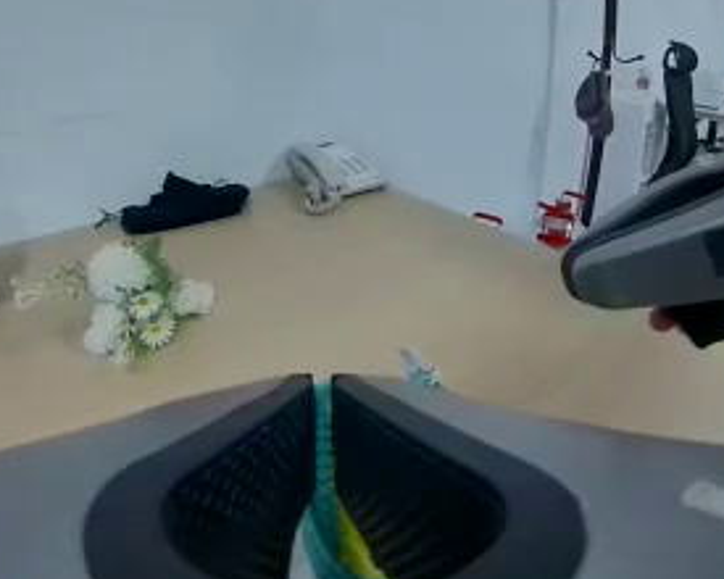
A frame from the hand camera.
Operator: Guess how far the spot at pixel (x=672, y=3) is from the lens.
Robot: 223.8 cm
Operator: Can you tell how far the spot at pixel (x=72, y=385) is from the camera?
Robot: 36.3 cm
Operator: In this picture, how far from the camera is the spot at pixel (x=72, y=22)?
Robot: 49.1 cm
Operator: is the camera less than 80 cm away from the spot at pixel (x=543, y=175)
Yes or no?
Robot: no
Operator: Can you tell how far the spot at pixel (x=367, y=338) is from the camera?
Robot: 44.9 cm
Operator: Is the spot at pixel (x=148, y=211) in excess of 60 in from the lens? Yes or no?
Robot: no
